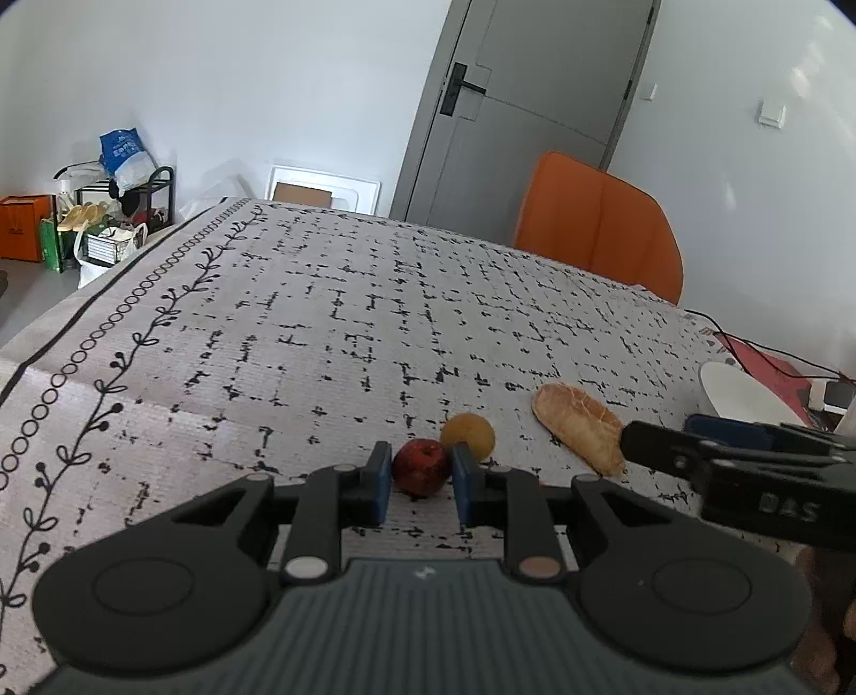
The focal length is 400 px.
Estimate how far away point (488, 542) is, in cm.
15.2
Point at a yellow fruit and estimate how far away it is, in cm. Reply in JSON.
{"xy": [471, 428], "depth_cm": 17.7}
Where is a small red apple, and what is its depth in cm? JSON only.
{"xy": [420, 466], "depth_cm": 14.1}
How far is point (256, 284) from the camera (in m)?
0.267
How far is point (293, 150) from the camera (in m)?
1.422
